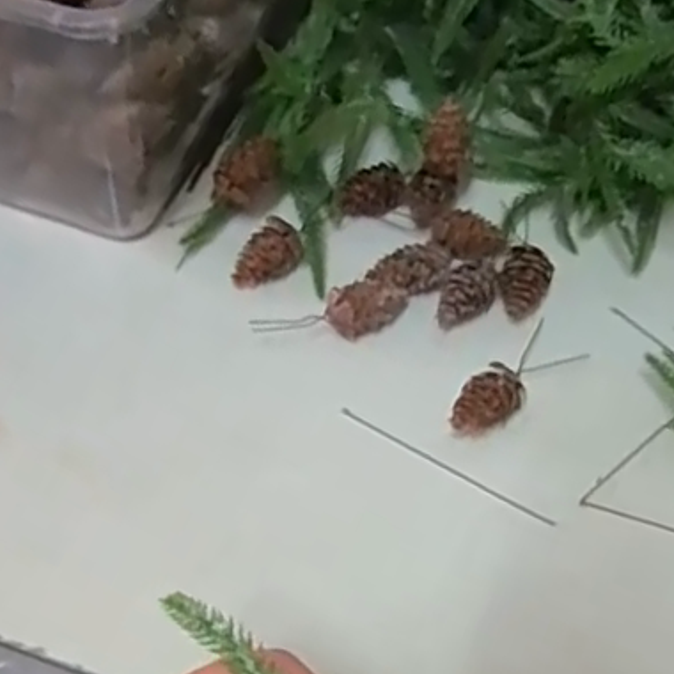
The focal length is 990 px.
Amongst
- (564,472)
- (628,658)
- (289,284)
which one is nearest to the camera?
(628,658)

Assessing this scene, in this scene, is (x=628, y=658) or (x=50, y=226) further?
(x=50, y=226)

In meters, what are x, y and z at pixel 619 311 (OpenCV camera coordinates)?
(0.133, -0.012, 0.466)

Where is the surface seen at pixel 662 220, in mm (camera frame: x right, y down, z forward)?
(166, -59, 506)

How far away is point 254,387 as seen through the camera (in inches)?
17.03

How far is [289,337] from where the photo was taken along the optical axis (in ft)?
1.452

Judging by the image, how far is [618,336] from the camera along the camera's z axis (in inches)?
17.92

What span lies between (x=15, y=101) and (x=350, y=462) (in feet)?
0.667

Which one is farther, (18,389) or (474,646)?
(18,389)

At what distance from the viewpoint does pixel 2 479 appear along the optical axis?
0.405 metres

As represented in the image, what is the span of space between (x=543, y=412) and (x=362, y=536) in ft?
0.321

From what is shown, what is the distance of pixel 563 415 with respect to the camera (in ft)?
1.405

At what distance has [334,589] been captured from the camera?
1.266ft

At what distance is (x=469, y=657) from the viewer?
0.375 metres

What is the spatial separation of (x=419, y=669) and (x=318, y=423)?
4.34 inches

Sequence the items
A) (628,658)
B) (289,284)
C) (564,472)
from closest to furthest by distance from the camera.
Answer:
(628,658) → (564,472) → (289,284)

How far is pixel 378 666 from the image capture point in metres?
0.371

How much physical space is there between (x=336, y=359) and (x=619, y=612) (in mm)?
159

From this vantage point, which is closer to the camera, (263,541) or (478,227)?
(263,541)

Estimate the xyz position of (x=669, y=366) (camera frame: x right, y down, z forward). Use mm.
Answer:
(143, 13, 423)

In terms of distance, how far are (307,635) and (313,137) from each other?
0.803 feet

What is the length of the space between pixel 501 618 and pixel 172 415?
16.0 centimetres

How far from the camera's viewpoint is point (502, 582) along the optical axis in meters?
0.389
